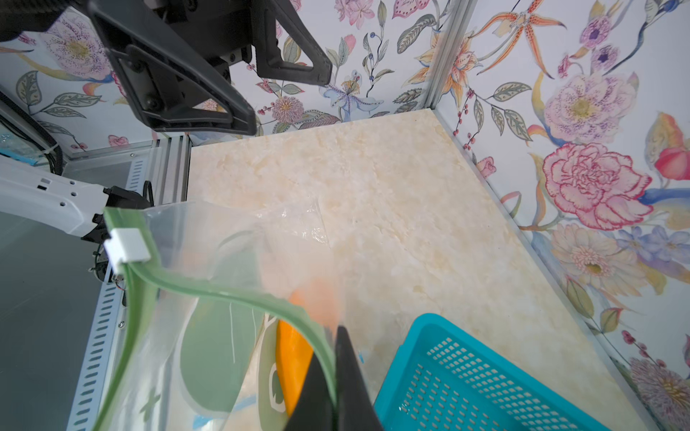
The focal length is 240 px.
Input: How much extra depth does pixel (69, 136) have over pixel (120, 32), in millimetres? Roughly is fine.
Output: It's 487 millimeters farther away.
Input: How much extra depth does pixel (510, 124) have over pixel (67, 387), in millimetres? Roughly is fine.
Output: It's 152 millimeters farther away.
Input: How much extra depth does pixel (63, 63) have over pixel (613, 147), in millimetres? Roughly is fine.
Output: It's 119 millimeters farther away.
